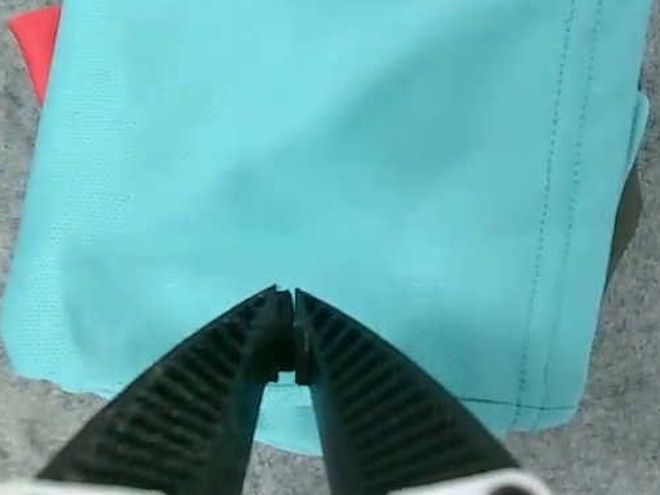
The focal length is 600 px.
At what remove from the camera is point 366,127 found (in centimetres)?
16.5

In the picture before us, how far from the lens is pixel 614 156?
0.513 ft

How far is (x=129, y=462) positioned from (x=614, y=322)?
232 millimetres

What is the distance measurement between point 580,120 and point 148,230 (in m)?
0.120

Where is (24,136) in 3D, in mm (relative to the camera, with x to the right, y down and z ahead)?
(-119, -43, 235)

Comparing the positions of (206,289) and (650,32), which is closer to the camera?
(206,289)

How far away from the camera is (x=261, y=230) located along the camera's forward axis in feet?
0.552

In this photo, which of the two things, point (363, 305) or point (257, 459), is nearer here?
point (363, 305)

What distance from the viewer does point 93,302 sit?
0.168 meters

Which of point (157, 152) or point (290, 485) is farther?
point (290, 485)

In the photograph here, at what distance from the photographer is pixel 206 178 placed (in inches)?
6.62

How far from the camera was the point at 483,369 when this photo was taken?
0.539 feet

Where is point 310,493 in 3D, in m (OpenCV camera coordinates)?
(-0.008, 0.107, 0.268)

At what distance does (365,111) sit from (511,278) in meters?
0.060

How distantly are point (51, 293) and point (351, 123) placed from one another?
95 millimetres

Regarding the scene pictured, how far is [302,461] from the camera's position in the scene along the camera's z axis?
0.265 metres

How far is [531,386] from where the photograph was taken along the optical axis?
0.536ft

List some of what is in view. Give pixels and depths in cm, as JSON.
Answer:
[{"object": "red shirt", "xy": [29, 28], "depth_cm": 21.6}, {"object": "teal shirt", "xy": [310, 115], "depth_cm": 16.6}]
